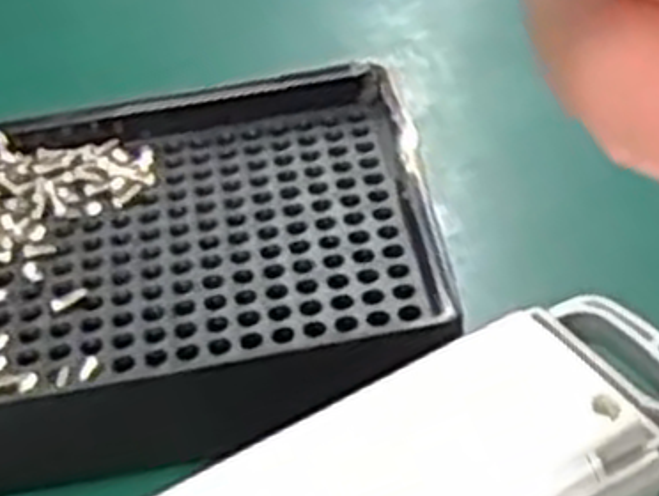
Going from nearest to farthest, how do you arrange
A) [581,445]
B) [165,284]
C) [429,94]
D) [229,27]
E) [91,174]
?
[581,445]
[165,284]
[91,174]
[429,94]
[229,27]

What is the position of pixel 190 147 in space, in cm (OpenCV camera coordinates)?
(-3.1, -2.3, 30.0)

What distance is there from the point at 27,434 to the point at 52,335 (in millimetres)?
26

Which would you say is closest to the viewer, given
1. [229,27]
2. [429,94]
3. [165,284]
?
[165,284]

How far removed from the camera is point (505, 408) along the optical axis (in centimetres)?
21.4

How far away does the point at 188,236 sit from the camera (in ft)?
0.909

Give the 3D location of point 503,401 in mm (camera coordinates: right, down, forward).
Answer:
(28, 24, 215)

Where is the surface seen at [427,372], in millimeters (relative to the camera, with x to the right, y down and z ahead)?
(16, 21, 224)

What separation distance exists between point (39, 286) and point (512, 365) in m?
0.102

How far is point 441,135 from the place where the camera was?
1.076 ft

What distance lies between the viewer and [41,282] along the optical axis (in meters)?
0.270

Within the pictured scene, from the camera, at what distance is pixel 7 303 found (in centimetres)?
26.6

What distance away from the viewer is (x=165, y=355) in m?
0.252

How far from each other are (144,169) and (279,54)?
0.174 meters

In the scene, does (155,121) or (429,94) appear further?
(429,94)

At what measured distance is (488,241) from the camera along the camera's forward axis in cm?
30.0

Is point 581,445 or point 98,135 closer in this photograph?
point 581,445

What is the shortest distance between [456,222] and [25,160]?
0.098m

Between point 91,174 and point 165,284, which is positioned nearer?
point 165,284

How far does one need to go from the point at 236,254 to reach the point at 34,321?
4.2 centimetres

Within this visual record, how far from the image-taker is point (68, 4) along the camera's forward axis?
46.4 cm

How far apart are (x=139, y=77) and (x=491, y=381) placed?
0.896 ft

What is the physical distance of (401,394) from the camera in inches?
8.70
